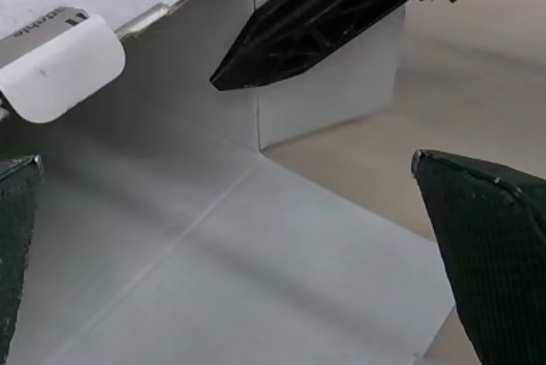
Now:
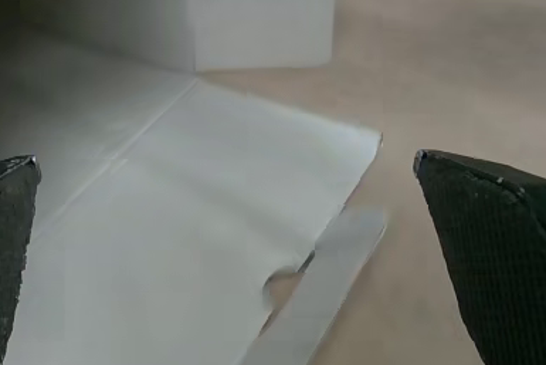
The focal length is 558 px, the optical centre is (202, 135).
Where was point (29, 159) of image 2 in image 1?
on the gripper
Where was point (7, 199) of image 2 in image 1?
on the gripper
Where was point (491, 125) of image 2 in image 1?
hidden
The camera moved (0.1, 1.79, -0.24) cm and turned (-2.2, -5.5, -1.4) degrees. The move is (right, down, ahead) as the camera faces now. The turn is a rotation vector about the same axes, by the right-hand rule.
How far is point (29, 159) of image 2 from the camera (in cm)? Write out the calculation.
Match in image 1: it moves with the camera, so can't triangulate
Depth by eye ≈ 9.8 cm
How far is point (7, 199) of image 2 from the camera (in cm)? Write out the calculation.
Match in image 1: it moves with the camera, so can't triangulate
Depth by eye ≈ 8.4 cm
